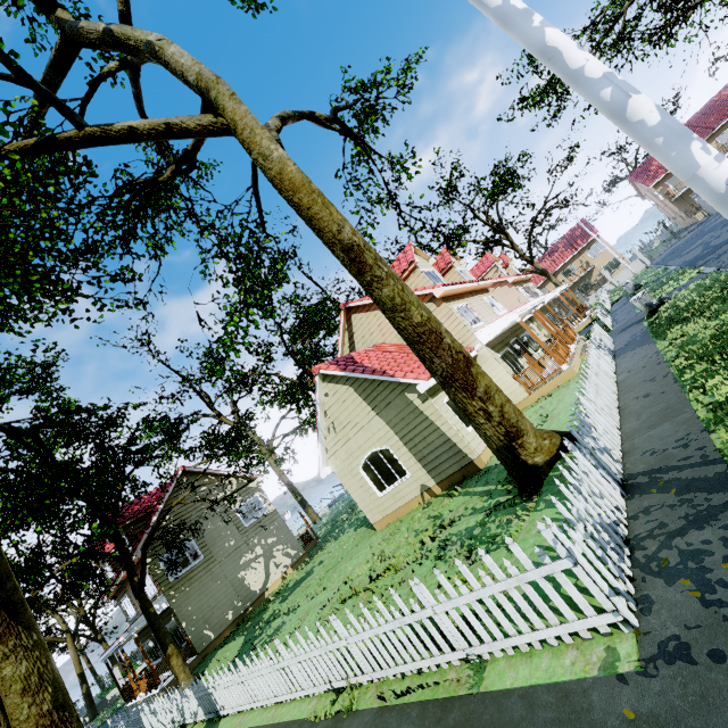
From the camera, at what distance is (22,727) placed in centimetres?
529

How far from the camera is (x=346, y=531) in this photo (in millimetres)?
22266

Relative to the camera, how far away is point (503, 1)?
309 centimetres

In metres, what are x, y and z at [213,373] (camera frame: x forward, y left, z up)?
(17.92, 7.42, -0.48)

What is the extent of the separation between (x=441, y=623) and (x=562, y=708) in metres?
1.59

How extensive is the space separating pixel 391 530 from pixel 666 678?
1113 cm

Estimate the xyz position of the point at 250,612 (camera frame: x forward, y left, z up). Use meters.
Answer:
(20.09, 6.25, -13.72)

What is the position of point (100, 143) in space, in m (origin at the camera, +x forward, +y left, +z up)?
(10.17, 7.36, 6.15)

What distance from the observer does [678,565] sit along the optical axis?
3.55 m

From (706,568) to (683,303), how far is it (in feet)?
39.2

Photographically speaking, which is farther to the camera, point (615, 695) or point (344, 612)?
point (344, 612)

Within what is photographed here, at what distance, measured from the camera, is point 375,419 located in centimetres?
1382

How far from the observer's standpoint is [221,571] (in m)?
21.2

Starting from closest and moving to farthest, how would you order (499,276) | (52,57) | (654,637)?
(654,637) → (52,57) → (499,276)

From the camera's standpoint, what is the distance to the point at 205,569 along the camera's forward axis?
20844 mm

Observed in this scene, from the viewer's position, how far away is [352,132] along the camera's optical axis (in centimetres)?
1745

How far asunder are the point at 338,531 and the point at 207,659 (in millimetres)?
9969

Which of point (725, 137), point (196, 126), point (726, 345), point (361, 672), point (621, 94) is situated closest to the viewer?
point (621, 94)

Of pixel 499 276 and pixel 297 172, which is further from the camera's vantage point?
pixel 499 276

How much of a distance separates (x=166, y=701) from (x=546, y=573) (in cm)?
1388

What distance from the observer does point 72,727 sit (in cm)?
552

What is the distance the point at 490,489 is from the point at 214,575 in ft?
61.9

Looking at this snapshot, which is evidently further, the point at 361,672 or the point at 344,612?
the point at 344,612
